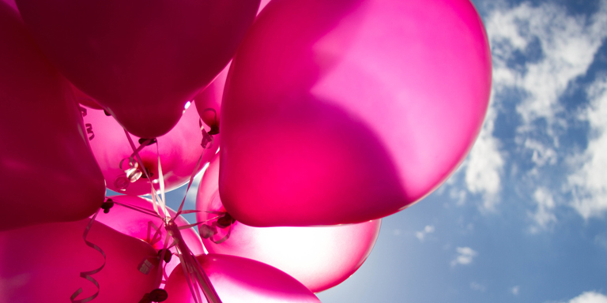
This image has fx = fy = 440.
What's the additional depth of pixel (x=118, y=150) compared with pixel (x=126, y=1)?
28.6 cm.
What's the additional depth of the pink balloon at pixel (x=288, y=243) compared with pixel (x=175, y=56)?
23.4 cm.
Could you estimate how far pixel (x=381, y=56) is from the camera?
48.1 cm.
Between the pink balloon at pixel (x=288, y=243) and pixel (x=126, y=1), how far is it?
41.9 cm.
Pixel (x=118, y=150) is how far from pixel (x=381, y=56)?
45.2 cm.
